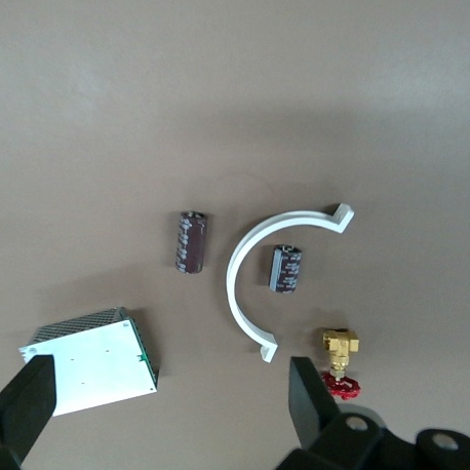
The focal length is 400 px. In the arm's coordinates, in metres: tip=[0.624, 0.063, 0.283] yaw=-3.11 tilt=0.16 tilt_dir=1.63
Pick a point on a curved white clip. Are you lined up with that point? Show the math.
Curved white clip: pixel (336, 223)
Where the gripper would land: (185, 227)
Offset right in the image ~ 0.158 m
Offset up in the image ~ 0.000 m
Image right, in the arm's axes = (cos(yaw), sin(yaw)) = (cos(-3.11), sin(-3.11)) = (-1.000, -0.032)
Image up, in the arm's axes = (-sin(yaw), cos(yaw)) = (0.032, -1.000)
Move = offset right * image right + offset up * image up = 0.158 * (-1.000, -0.032) + 0.000 * (0.032, -1.000) = (-0.158, -0.005) m
Goal = tip + move = (0.624, 0.063) + (-0.158, -0.005) = (0.466, 0.058) m
Distance to move = sqrt((-0.158)**2 + (-0.005)**2) = 0.158 m
Lined up (within 0.02 m)? 0.158 >= 0.02, so no
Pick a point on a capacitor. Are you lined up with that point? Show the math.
Capacitor: pixel (192, 229)
Where the gripper would land: (185, 227)
Offset right in the image ~ 0.007 m
Offset up in the image ~ -0.001 m
Image right, in the arm's axes = (cos(yaw), sin(yaw)) = (cos(-3.11), sin(-3.11)) = (-1.000, -0.032)
Image up, in the arm's axes = (-sin(yaw), cos(yaw)) = (0.032, -1.000)
Move = offset right * image right + offset up * image up = 0.007 * (-1.000, -0.032) + (-0.001) * (0.032, -1.000) = (-0.007, 0.001) m
Goal = tip + move = (0.624, 0.063) + (-0.007, 0.001) = (0.617, 0.064) m
Distance to move = sqrt((-0.007)**2 + 0.001**2) = 0.007 m
Lined up (within 0.02 m)? 0.007 < 0.02, so yes
